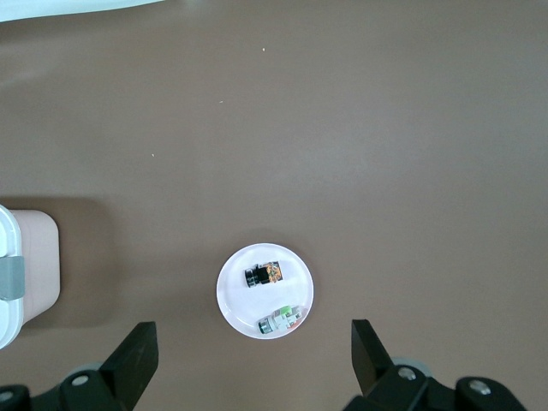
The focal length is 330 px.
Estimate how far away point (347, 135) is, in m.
0.64
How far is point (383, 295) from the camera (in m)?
0.64
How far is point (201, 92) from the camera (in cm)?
63.8
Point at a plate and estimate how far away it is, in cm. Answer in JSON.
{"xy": [244, 306], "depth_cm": 64.3}
